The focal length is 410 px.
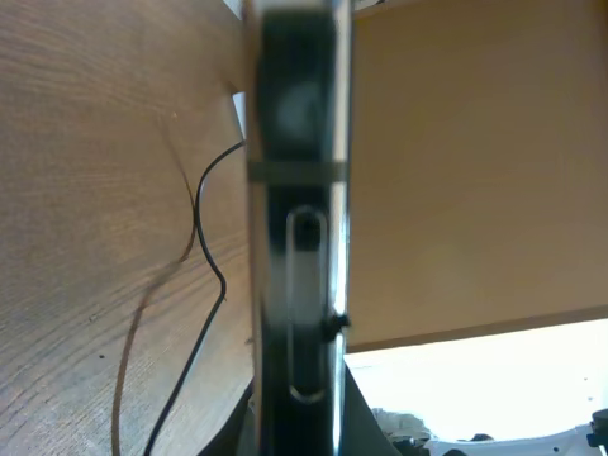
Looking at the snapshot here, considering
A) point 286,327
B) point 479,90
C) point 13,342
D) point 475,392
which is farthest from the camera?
point 475,392

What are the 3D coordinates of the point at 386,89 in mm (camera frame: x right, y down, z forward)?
(191, -319, 942)

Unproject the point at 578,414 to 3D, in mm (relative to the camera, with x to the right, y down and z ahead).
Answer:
(1791, 1221, 2617)

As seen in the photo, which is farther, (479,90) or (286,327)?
(479,90)

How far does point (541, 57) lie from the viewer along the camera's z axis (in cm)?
88.7

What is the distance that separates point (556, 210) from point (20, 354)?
3.317ft

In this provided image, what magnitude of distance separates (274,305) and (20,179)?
21.9cm

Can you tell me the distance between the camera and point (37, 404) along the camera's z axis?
19.6 cm

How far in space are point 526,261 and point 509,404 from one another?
2.241m

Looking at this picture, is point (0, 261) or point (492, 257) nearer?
point (0, 261)

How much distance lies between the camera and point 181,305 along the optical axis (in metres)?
0.347

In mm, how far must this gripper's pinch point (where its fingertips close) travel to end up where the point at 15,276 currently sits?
178

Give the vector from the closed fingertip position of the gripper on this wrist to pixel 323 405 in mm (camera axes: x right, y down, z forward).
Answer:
(2, -6, -32)

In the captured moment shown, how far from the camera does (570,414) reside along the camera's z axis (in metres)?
2.627

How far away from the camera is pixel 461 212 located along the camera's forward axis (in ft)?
3.106

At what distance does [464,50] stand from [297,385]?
101.0 centimetres

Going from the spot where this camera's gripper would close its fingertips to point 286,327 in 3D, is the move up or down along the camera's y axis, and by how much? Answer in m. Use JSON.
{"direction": "up", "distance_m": 0.019}

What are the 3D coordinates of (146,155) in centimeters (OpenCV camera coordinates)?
(-13.4, -6.2, 35.2)

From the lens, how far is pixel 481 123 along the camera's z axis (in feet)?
3.005

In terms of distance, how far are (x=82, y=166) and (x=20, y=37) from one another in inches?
3.17

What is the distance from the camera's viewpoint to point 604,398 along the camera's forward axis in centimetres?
257.4

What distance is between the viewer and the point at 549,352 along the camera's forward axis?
2.614m

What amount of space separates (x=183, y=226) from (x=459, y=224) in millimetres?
739

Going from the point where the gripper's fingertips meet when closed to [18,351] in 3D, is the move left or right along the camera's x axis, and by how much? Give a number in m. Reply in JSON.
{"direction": "left", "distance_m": 0.135}

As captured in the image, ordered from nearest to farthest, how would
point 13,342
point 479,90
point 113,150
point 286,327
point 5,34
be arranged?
point 286,327
point 13,342
point 5,34
point 113,150
point 479,90

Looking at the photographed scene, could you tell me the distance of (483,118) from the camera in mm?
914
